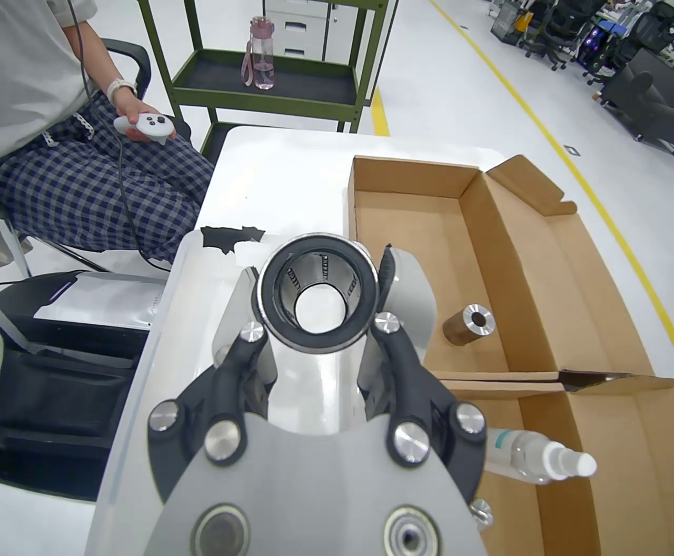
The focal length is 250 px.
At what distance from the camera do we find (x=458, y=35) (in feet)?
9.307

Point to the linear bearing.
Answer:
(294, 286)

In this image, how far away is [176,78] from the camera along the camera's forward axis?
81.7cm

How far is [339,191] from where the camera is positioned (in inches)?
17.45

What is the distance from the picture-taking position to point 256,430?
60 millimetres

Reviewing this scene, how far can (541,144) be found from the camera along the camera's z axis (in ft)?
5.756

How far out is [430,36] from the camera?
2.679 metres

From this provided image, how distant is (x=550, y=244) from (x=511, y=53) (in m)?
3.926

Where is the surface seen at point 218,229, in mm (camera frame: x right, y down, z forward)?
(-114, -42, 263)

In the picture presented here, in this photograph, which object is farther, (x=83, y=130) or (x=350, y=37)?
(x=350, y=37)

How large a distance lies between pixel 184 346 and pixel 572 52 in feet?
16.816

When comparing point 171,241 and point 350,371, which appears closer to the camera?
point 350,371

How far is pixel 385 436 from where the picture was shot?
60 mm

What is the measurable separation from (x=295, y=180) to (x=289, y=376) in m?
0.324

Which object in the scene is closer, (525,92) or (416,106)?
(416,106)

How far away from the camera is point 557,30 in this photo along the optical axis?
8.446ft

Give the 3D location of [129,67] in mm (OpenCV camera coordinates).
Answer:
(-1299, -1334, 1534)

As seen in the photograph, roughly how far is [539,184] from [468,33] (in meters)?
4.045
